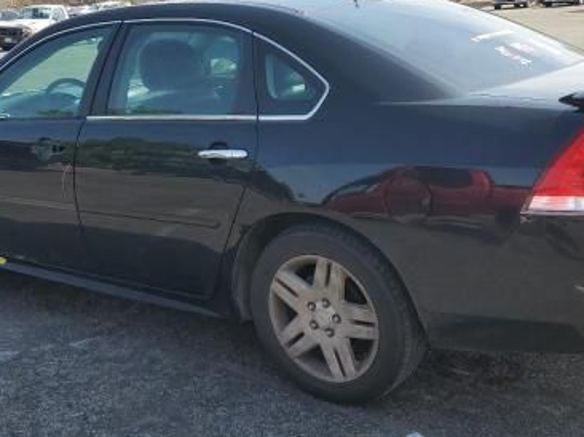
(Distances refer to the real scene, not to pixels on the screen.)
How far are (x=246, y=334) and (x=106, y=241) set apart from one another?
32.6 inches

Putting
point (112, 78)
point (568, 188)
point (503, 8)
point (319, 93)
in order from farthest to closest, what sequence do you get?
point (503, 8), point (112, 78), point (319, 93), point (568, 188)

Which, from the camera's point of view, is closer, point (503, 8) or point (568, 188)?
point (568, 188)

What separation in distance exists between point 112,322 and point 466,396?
1.94 metres

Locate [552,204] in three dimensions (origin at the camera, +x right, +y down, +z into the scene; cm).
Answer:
(85, -4, 283)

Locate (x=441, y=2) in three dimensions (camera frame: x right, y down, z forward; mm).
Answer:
(753, -1091, 4355)

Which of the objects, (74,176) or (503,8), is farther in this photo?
(503,8)

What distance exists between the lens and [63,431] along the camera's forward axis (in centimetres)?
345

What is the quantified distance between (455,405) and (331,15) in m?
1.71

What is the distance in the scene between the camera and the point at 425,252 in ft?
10.2

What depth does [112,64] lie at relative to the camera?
13.6 ft

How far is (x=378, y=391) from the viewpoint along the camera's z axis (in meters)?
3.38

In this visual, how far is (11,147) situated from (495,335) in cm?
271

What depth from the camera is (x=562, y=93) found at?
10.3ft

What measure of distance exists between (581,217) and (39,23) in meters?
34.6

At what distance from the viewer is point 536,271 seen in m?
2.90

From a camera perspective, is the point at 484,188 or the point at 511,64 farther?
the point at 511,64

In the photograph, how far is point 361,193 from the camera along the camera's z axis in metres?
3.19

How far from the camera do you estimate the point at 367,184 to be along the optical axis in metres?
3.18

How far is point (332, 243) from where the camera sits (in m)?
3.31

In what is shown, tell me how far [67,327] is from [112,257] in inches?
24.7

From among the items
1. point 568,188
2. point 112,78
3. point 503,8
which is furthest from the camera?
point 503,8

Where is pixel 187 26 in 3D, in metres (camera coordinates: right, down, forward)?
(-0.47, -0.87, 3.91)
